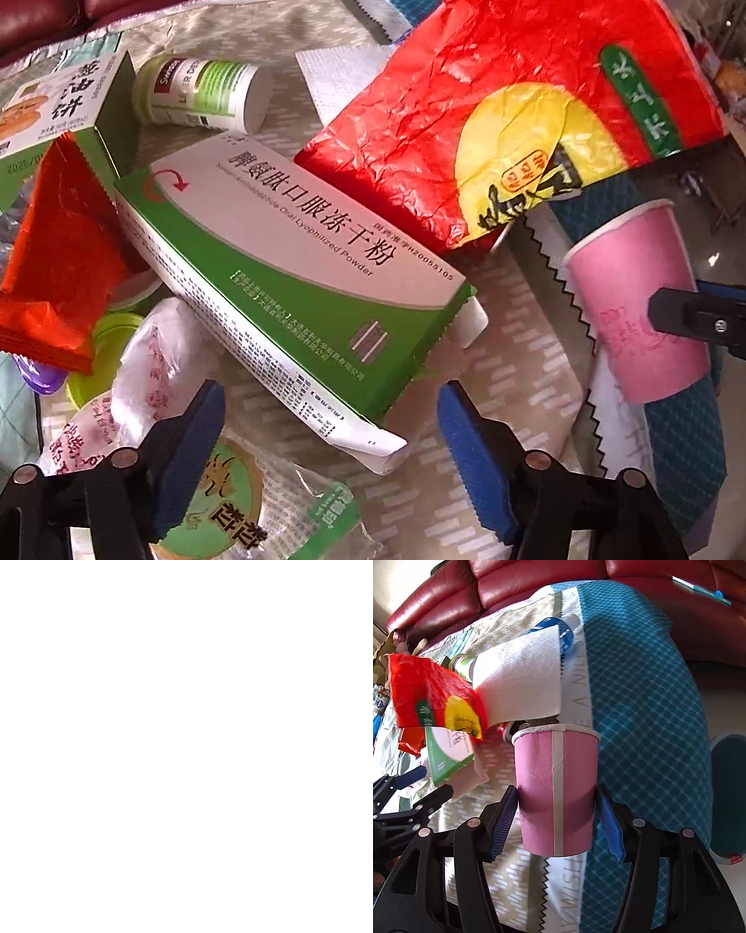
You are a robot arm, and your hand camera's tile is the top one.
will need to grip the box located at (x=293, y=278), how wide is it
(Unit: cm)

7.8 centimeters

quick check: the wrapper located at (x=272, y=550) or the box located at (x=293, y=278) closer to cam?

The wrapper

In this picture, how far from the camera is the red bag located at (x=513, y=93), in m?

0.093 meters

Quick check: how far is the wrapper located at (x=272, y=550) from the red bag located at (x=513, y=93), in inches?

6.4 inches

